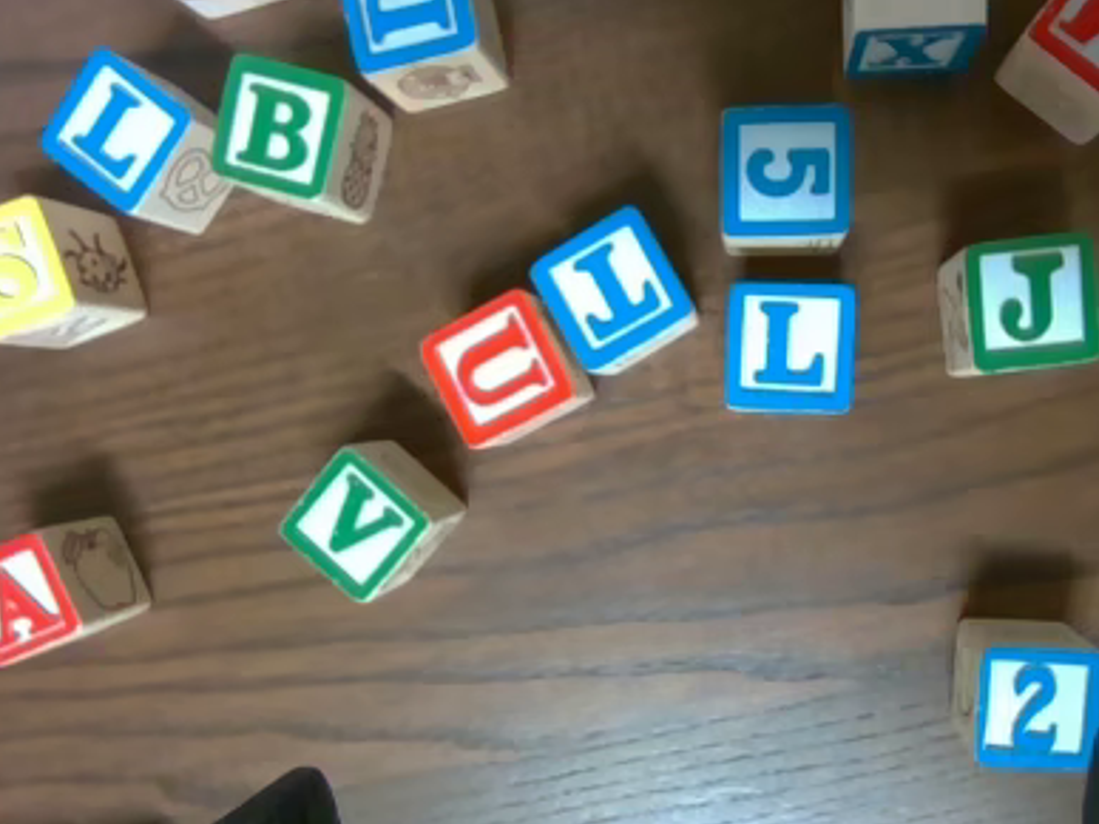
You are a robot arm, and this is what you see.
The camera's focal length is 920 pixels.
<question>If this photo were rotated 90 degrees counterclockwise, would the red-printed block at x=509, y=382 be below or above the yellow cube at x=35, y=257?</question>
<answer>above</answer>
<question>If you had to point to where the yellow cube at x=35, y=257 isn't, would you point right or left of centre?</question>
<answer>right</answer>
